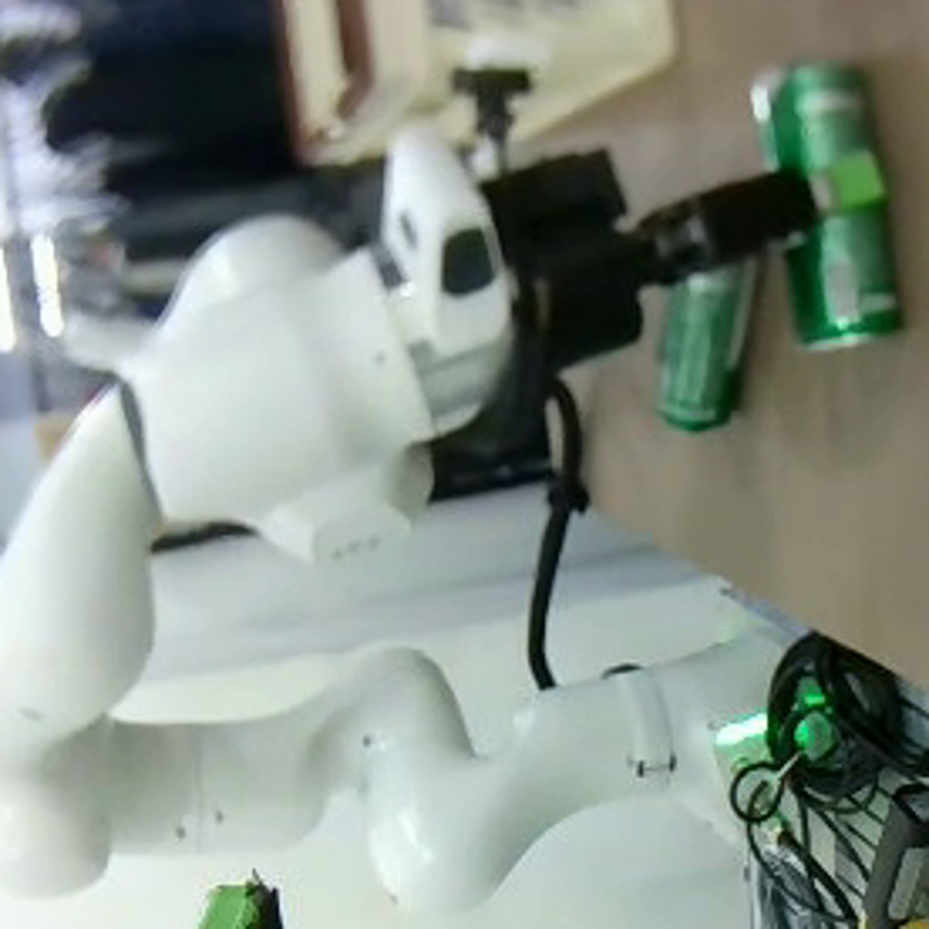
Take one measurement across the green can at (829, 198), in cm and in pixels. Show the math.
Actual span ≈ 12.8 cm
Endpoints: (805, 66), (855, 340)
Apparent span = √((855 - 805)² + (340 - 66)²) = 279 px
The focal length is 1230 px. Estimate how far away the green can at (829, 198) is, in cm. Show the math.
Distance from the camera = focal length · actual span / apparent span = 1230 · 12.8 / 279 = 56.4 cm
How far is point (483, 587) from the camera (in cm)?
186.8
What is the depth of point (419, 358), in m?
0.500
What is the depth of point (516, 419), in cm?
53.9
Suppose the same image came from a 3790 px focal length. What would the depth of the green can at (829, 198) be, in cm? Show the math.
Distance from the camera = focal length · actual span / apparent span = 3790 · 12.8 / 279 = 173.9 cm
